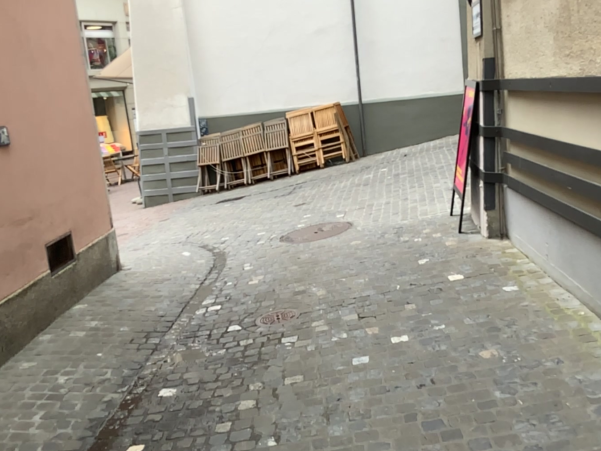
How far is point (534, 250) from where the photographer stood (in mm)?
4819

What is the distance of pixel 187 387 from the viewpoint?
3.90 meters

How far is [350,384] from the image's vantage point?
356 centimetres

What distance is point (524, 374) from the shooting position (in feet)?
10.7

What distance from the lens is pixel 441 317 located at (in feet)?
13.7

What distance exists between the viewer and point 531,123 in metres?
4.59

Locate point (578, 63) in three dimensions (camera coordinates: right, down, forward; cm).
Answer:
(148, -86, 370)

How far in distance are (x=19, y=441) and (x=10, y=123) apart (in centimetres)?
218

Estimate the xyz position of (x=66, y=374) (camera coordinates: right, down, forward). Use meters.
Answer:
(-1.35, 0.86, 4.22)

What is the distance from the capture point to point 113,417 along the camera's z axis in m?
3.64

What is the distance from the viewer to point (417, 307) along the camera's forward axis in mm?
4426

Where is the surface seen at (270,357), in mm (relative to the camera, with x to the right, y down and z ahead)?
(-170, 760, 4127)

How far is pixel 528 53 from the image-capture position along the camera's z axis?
4.50 m
